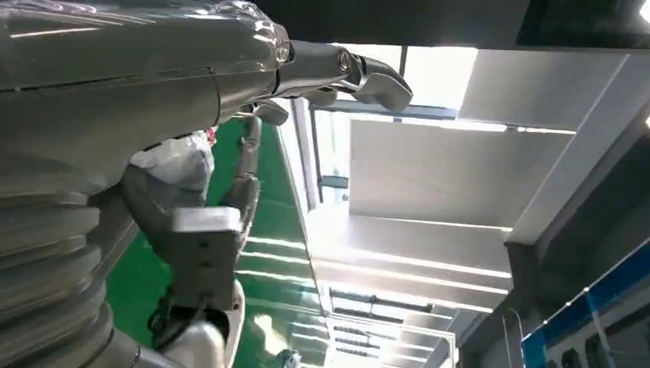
From where the picture was taken, pixel (x=399, y=27) is about 0.363 m away.
Straight-line distance, pixel (x=399, y=27) to pixel (x=405, y=22): 0.008 m.
Looking through the camera, pixel (x=519, y=24) is about 0.334 m away.
